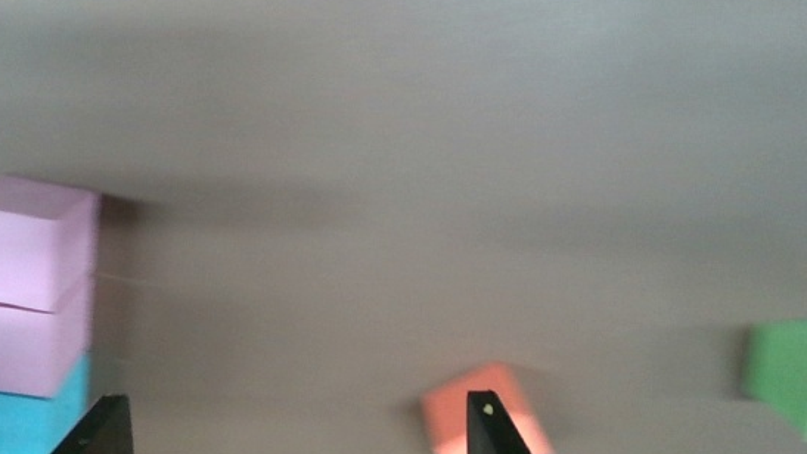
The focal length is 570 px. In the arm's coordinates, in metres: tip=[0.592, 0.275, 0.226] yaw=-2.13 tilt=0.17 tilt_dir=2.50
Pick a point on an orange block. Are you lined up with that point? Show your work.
Orange block: pixel (450, 416)
Spot straight below the gripper: (323, 184)
Gap right in the image ≈ 0.085 m
Gap up in the image ≈ -0.157 m
Image right, in the arm's axes = (cos(yaw), sin(yaw)) = (cos(-2.13), sin(-2.13)) = (-0.531, -0.848)
Image up, in the arm's axes = (-sin(yaw), cos(yaw)) = (0.848, -0.531)
Move = gap right × image right + gap up × image up = 0.085 × (-0.531, -0.848) + (-0.157) × (0.848, -0.531) = (-0.178, 0.011) m
New position = tip + move = (0.592, 0.275) + (-0.178, 0.011) = (0.414, 0.286) m
Distance to move = √((-0.178)² + 0.011²) = 0.178 m
Lined up (within 0.02 m)? 0.178 ≥ 0.02, so no
